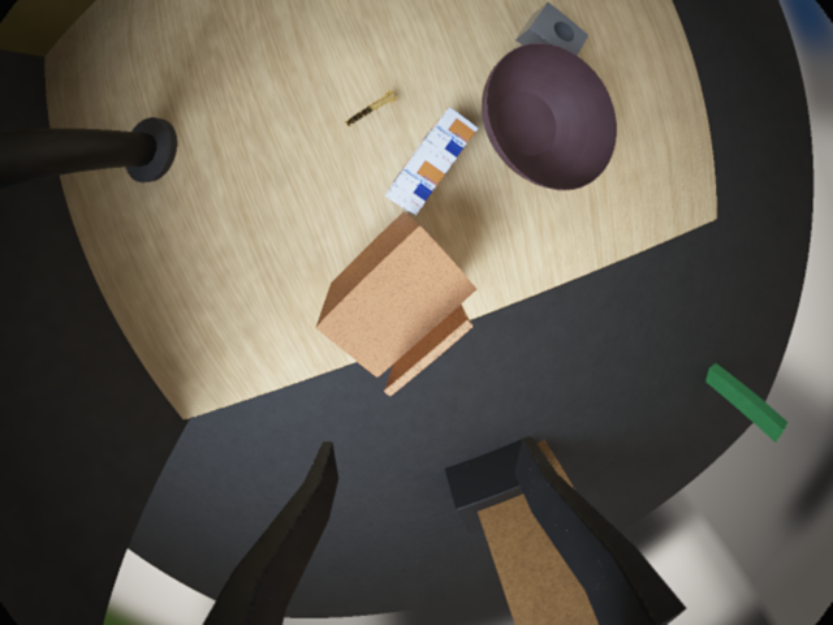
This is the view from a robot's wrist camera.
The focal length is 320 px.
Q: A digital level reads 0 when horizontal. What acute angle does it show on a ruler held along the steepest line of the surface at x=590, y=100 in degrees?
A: 67
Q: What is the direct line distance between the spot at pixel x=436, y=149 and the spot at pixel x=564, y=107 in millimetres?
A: 203
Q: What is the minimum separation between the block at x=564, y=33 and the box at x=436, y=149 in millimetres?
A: 163
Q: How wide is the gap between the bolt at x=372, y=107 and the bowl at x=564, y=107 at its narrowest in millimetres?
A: 98
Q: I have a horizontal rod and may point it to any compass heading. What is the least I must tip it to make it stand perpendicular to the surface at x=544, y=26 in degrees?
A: 90
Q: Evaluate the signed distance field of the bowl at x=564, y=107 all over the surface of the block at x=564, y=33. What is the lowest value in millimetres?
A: 20
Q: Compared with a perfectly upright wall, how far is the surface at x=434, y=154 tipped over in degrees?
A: 90
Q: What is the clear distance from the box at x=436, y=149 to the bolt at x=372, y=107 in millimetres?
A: 54
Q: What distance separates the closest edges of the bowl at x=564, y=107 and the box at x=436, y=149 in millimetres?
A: 7
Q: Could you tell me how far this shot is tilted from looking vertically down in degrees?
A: 25
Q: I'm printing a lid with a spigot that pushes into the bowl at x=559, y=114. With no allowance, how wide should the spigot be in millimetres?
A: 175
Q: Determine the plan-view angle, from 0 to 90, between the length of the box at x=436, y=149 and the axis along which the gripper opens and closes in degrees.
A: 56
